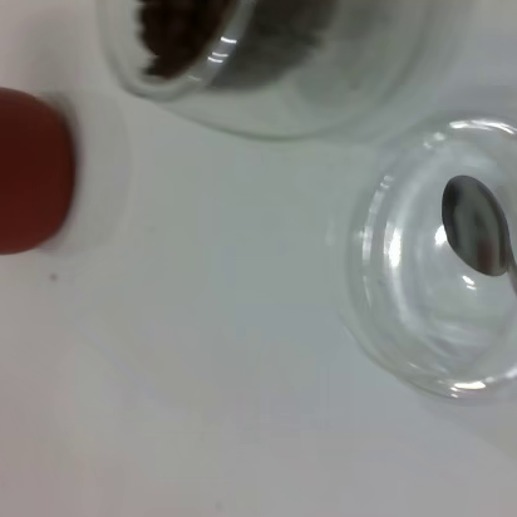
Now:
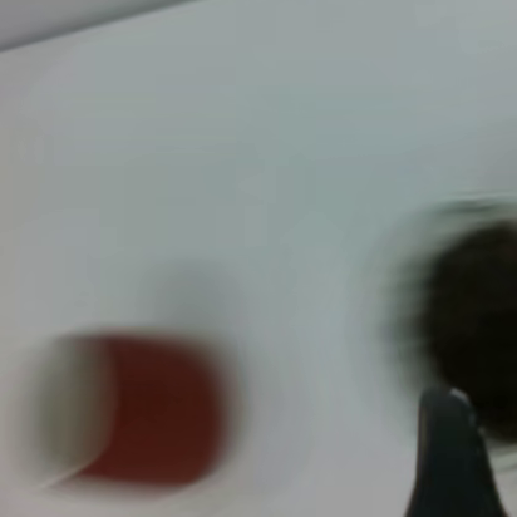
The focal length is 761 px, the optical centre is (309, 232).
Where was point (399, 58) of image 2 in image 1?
out of view
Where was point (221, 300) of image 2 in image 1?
[81, 47]
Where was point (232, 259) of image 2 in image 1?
[84, 1]
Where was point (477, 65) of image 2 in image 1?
out of view
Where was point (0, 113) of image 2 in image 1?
out of view
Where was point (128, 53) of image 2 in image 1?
out of view
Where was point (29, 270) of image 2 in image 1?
out of view
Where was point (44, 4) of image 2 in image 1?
out of view
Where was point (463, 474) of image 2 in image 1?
on the gripper
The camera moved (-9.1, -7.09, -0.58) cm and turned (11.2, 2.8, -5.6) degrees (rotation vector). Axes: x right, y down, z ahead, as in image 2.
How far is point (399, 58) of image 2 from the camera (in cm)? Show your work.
Match in image 1: out of view, so can't triangulate
Depth by eye ≈ 37.7 cm
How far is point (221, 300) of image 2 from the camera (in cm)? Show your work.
Match in image 1: (81, 47)
Lens distortion: small
Without the rotation = (81, 47) rotated by (-11.2, -2.8, 5.6) degrees = (59, 175)
Disparity in x = 59 − 221 = -162 px
Pixels from centre = 59 − 309 = -250 px
Depth = (focal length × move right − pixels from centre × move ahead) / disparity = (761 × (-9.1) − (-250) × (-0.58)) / (-162) = (-6925.1 − 145) / (-162) = -7070.1 / (-162) = 43.6 cm
